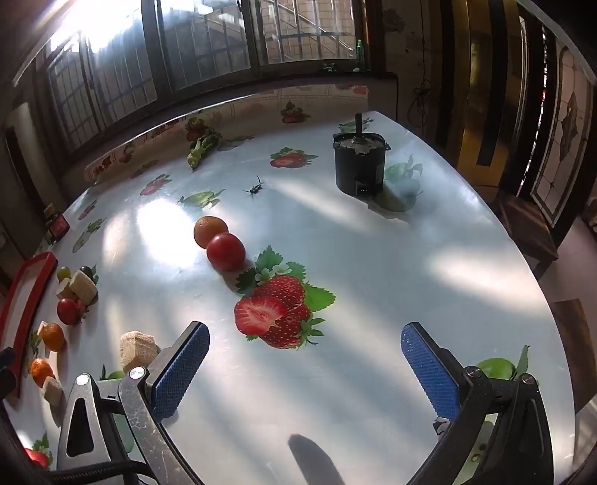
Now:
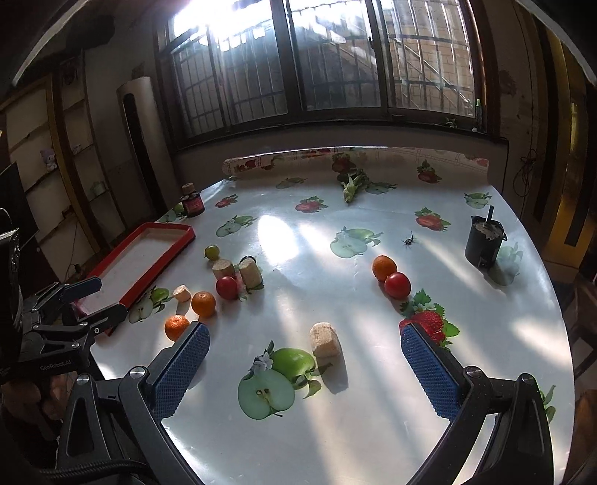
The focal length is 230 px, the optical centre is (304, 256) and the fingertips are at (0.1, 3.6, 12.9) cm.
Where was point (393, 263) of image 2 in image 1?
[220, 222]
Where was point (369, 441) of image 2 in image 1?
out of view
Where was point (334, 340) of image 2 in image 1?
[142, 354]
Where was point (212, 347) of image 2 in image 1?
[65, 385]
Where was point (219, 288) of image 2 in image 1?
[60, 314]
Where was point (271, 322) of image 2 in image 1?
[102, 341]
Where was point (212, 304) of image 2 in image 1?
[59, 335]
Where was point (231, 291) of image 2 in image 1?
[71, 314]
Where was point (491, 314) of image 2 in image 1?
[387, 256]
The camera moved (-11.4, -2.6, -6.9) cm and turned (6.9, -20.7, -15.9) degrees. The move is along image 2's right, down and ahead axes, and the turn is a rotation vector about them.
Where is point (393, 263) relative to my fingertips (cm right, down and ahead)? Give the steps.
Same point in image 1: (220, 222)
Lens distortion: too large to triangulate
Depth by eye ~ 28.9 cm
Right of the camera ~ 11.7 cm
Down from the camera ~ 0.8 cm
From the fingertips = (right, down, depth) - fingertips = (11.7, 0.8, 28.9) - (0.1, 3.6, 12.9) = (11.6, -2.8, 16.0) cm
Between the fingers? no
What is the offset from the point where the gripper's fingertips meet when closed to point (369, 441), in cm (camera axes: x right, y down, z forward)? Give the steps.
Same point in image 1: out of view, so can't triangulate
Depth by eye ~ 14.6 cm
Right of the camera ~ 5.7 cm
Down from the camera ~ 16.1 cm
From the fingertips = (right, down, depth) - fingertips = (5.7, 16.1, 14.6) - (0.1, 3.6, 12.9) = (5.6, 12.5, 1.7) cm
Between the fingers? no
